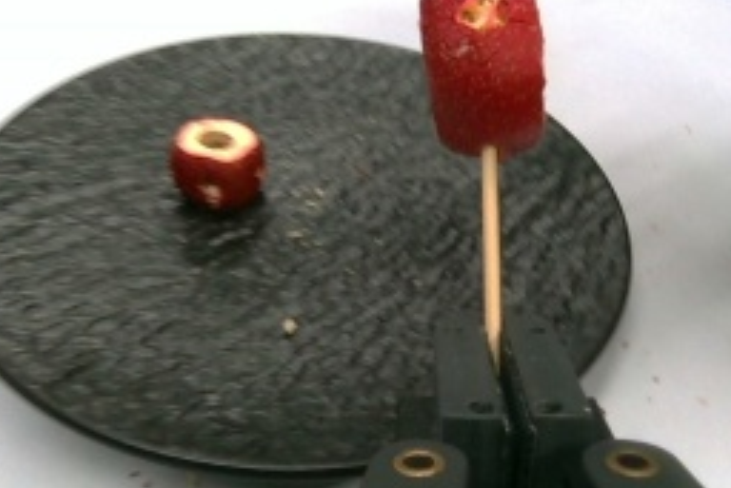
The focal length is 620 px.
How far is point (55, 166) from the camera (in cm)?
19.8
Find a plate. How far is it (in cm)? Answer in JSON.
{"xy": [212, 335], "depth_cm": 17.0}
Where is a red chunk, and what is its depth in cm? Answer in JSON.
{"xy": [481, 32], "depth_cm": 9.6}
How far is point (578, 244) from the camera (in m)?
0.206
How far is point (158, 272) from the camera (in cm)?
18.3
